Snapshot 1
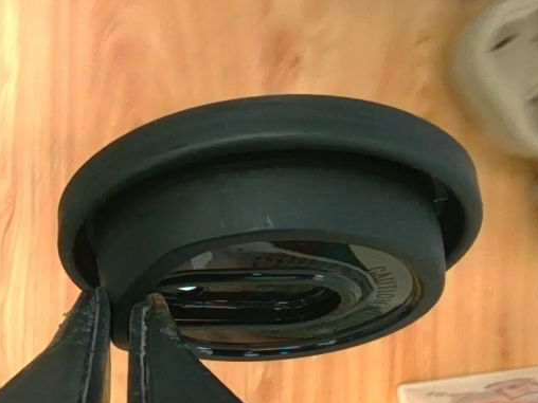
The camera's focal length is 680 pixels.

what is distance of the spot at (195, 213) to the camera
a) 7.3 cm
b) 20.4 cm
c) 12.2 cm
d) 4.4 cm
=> c
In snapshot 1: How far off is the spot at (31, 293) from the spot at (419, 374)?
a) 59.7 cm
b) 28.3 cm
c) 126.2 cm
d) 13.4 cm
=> b
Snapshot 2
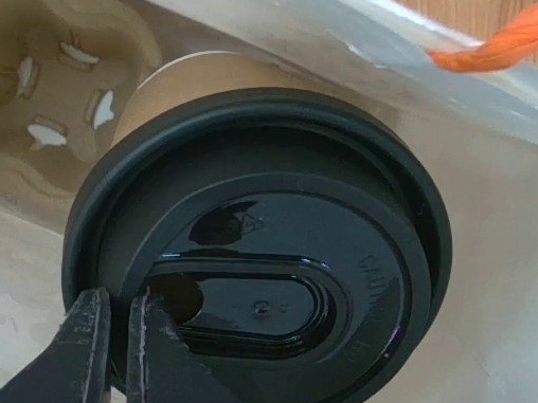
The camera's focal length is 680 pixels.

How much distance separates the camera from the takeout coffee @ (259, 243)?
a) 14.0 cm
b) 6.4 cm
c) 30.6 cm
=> a
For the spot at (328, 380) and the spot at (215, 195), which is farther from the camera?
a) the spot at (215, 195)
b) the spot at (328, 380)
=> b
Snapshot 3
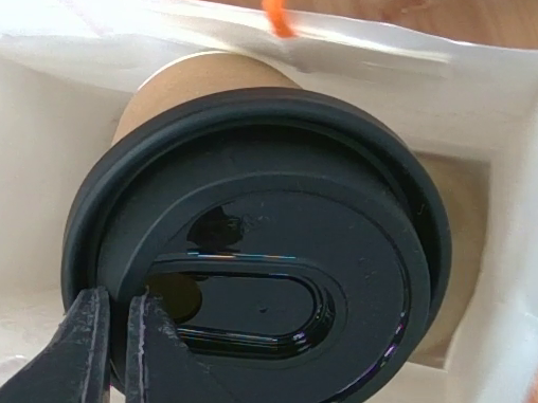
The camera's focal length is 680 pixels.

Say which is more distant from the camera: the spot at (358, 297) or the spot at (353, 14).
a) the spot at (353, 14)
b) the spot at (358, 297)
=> a
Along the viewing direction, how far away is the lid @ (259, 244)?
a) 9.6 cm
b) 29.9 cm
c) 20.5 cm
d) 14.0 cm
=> d
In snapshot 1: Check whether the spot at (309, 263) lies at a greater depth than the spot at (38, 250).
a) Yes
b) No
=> b
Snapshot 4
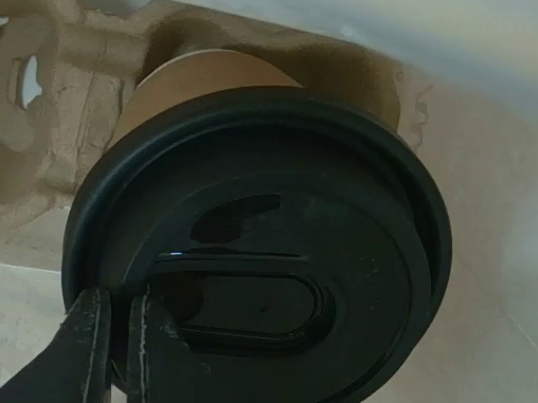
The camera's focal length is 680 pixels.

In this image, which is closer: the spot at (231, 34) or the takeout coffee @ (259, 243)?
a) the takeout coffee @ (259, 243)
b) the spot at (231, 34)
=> a
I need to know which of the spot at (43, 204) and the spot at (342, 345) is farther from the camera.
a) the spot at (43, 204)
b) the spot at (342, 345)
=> a
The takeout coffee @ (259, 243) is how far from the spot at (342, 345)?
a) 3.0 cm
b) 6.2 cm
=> a
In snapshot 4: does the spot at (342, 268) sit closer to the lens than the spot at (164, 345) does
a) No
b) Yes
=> a
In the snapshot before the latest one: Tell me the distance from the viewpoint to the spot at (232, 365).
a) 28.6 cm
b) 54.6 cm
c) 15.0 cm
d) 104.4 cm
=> c
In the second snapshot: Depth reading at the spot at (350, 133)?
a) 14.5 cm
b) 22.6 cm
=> a
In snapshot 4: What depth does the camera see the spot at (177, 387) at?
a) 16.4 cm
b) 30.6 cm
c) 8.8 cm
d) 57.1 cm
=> c
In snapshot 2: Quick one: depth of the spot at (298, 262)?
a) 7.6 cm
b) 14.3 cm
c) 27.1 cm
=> b
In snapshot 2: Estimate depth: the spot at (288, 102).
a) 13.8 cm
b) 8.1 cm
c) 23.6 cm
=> a
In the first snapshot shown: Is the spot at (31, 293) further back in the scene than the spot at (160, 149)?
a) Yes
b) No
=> a
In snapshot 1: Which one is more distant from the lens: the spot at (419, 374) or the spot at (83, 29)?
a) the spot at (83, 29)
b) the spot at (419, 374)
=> b
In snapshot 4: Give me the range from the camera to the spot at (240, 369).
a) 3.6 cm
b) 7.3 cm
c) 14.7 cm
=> c
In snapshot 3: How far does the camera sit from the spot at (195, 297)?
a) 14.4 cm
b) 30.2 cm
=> a
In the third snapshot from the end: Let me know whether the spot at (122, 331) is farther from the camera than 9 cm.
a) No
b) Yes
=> b
